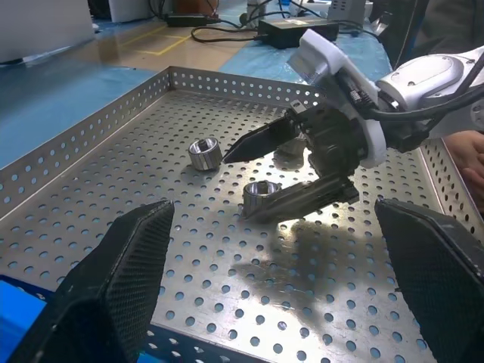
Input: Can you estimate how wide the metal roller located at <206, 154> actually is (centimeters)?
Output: The metal roller located at <206, 154>: about 3.3 cm.
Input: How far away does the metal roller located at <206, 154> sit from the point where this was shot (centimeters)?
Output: It's 31.5 cm away.
